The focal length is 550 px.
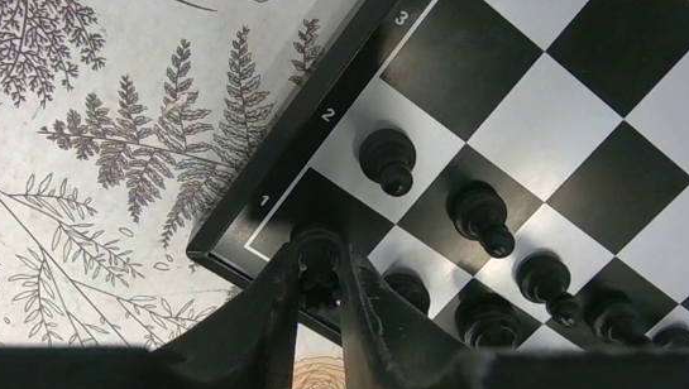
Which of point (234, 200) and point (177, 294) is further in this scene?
point (177, 294)

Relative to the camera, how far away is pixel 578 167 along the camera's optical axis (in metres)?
0.160

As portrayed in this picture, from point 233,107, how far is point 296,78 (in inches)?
0.83

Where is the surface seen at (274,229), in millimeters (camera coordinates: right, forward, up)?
(-21, 163, -10)

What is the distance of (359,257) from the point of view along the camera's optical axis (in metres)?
0.126

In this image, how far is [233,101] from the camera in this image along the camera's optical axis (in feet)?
0.534

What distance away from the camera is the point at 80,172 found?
169 mm

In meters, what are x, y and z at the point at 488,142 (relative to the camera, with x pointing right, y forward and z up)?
(0.040, 0.155, 0.015)

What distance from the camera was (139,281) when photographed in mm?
186

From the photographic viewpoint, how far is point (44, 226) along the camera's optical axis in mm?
176

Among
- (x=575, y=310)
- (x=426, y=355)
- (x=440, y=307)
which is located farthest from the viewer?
(x=440, y=307)

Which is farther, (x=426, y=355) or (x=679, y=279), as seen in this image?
(x=679, y=279)

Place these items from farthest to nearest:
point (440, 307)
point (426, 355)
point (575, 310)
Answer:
1. point (440, 307)
2. point (575, 310)
3. point (426, 355)

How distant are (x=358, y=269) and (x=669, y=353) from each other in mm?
85

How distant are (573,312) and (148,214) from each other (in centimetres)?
13.2

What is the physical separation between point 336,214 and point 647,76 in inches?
3.68

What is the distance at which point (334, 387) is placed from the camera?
0.210m

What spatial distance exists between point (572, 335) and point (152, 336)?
146 millimetres

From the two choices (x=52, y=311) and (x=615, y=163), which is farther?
(x=52, y=311)

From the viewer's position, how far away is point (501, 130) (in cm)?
15.4

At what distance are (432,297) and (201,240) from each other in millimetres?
75

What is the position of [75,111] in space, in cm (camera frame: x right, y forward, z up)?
(-8.1, 16.1, 2.5)

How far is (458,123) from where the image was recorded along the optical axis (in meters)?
0.153
